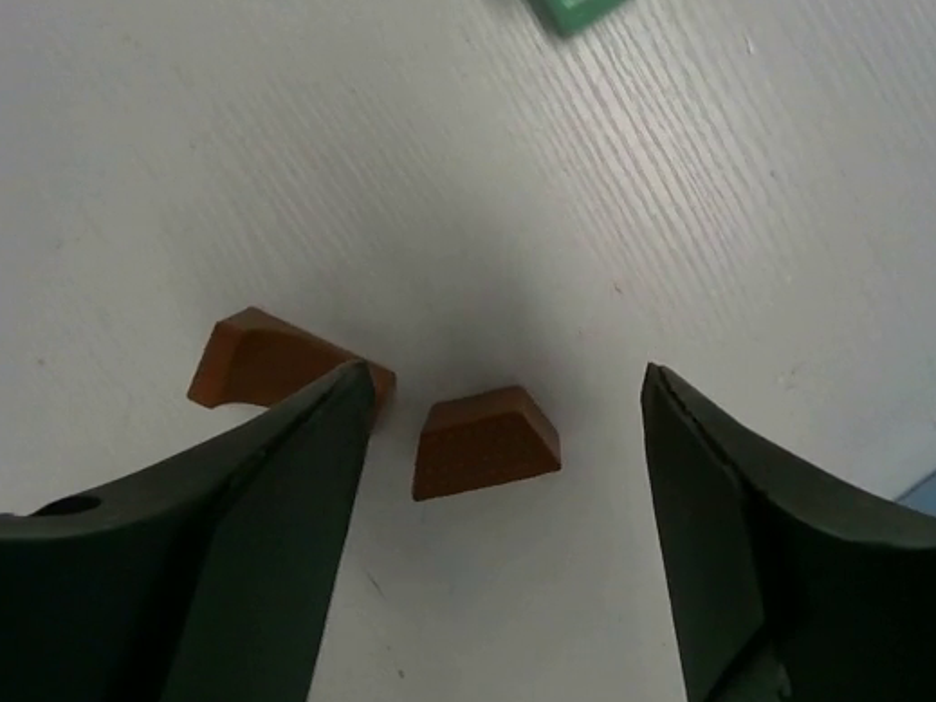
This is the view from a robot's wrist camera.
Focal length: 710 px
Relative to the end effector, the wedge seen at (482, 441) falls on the left.
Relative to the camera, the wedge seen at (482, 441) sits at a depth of 0.235 metres.
